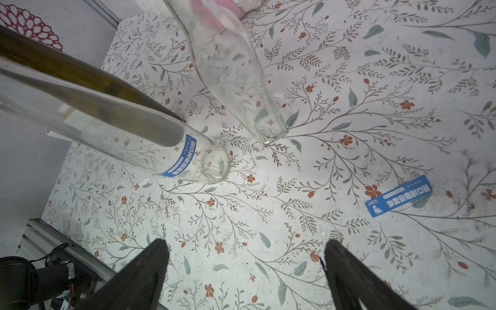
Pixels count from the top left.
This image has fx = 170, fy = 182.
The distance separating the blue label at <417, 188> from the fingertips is 25.1 cm.
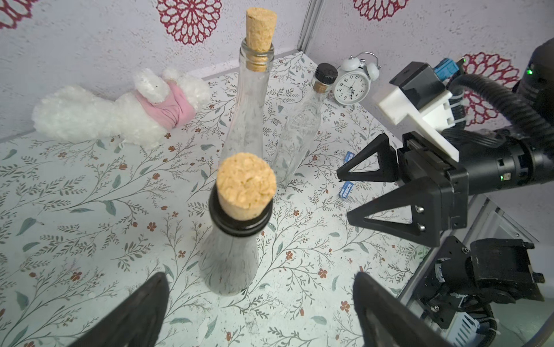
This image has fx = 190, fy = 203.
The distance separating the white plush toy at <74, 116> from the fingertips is 42.1 cm.
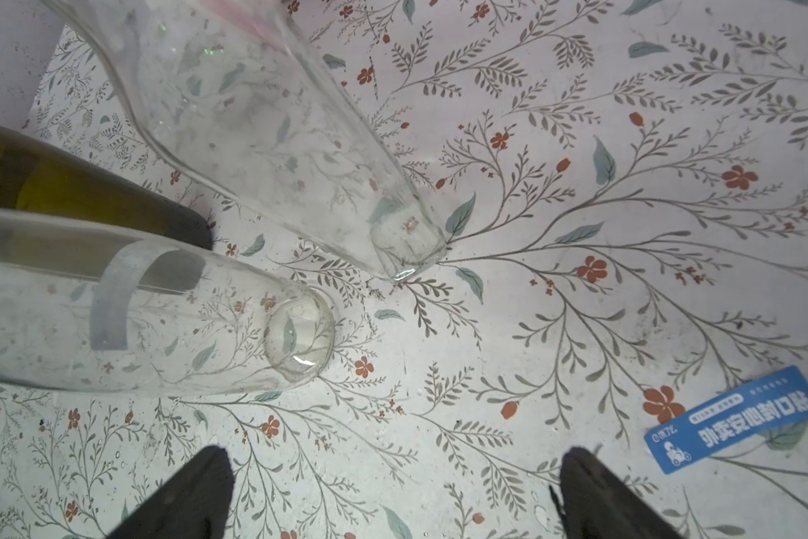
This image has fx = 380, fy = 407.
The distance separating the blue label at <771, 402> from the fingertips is 20.8 cm.
